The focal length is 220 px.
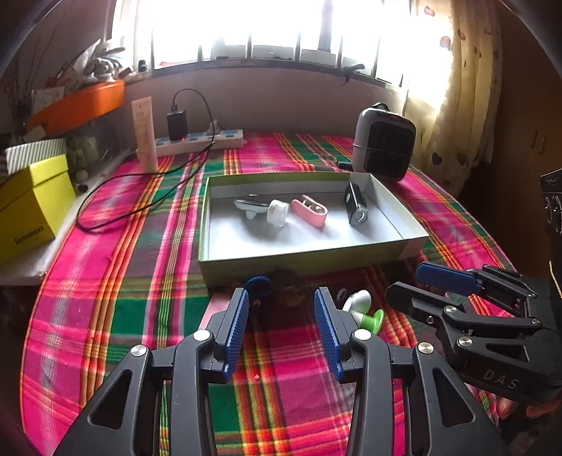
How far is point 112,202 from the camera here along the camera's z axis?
268mm

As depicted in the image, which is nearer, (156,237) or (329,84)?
(156,237)

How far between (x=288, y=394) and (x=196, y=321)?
0.09m

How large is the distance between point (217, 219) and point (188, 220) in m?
0.04

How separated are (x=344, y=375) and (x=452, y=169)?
3.105 ft

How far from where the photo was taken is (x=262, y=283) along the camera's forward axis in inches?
6.21

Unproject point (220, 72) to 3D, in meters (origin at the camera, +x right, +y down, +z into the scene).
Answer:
(-0.164, -0.449, 0.444)

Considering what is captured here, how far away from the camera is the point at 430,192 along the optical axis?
1.249 feet

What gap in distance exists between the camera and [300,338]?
156 mm

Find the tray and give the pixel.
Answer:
(301, 259)

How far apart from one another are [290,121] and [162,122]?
377 millimetres

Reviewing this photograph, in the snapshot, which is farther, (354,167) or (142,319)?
(354,167)

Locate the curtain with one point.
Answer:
[457,87]

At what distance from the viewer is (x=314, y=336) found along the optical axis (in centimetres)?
15.7

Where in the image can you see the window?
[281, 31]

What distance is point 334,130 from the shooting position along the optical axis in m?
0.62

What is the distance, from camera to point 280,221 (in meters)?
0.24

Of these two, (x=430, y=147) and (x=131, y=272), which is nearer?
(x=131, y=272)

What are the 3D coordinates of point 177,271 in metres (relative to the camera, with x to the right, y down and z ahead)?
(-0.100, 0.032, 0.192)

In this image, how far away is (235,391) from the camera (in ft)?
0.40
